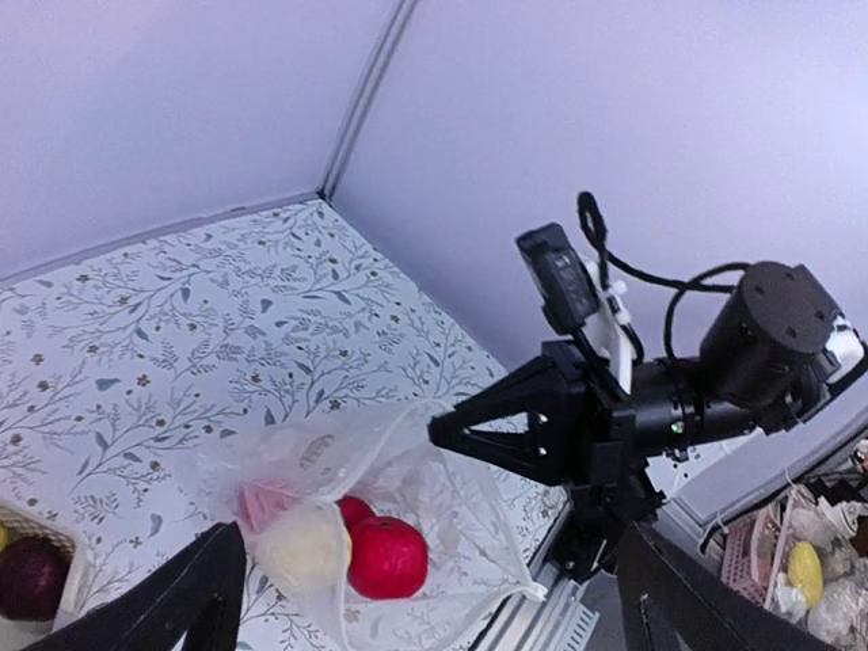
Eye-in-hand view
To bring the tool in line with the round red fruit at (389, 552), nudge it left.
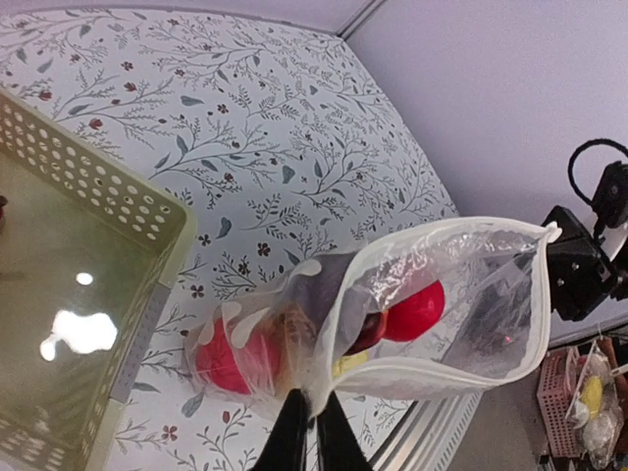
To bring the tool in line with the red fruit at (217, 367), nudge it left.
